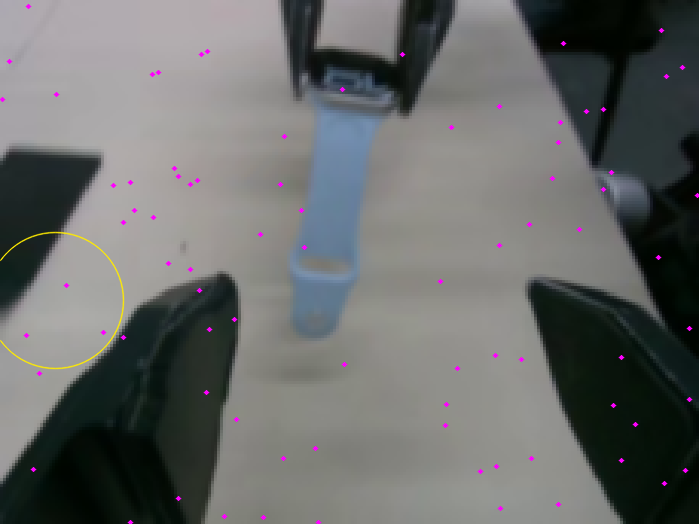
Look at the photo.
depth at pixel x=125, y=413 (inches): 2
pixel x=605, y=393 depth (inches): 3
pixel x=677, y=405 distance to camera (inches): 2
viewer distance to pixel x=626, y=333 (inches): 3
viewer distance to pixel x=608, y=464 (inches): 3
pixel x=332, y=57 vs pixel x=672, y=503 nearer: pixel x=672, y=503
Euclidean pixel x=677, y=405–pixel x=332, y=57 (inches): 6
